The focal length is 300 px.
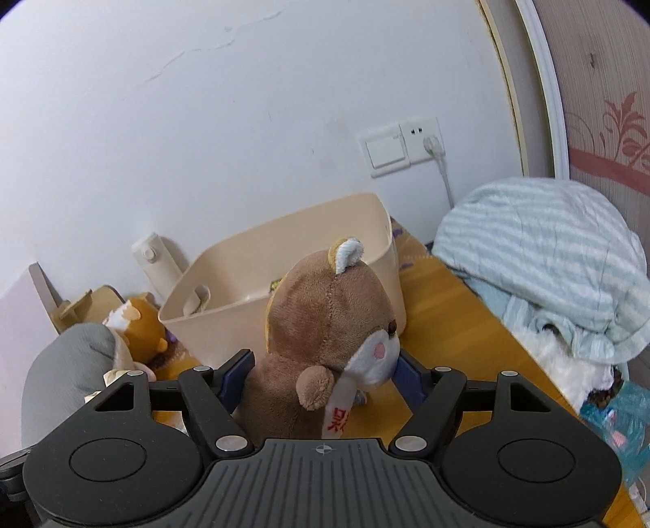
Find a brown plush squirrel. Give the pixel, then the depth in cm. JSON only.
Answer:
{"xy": [329, 325], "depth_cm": 10.7}

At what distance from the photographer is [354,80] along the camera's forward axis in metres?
0.47

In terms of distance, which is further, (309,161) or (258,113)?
(309,161)

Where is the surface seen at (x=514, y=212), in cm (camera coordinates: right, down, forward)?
(29.4, -10.8, 39.5)

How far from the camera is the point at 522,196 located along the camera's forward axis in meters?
0.40

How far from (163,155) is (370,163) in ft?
1.32

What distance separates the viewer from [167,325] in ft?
1.04

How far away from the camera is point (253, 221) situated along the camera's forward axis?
57.5 centimetres

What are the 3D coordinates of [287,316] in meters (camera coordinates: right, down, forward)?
(-0.014, 0.013, 0.112)

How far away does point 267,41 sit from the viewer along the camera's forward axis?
406 millimetres

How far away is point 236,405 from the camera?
10.7cm

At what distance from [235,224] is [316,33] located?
0.41 m

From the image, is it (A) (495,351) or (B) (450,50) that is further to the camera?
(B) (450,50)

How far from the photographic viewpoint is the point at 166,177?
1.627ft

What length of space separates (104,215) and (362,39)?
0.62m

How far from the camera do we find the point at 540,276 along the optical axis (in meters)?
0.32

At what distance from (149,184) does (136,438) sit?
579 millimetres

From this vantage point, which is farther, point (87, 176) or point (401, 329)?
point (87, 176)

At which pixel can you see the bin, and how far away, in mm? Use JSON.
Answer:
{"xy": [228, 309], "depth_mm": 287}
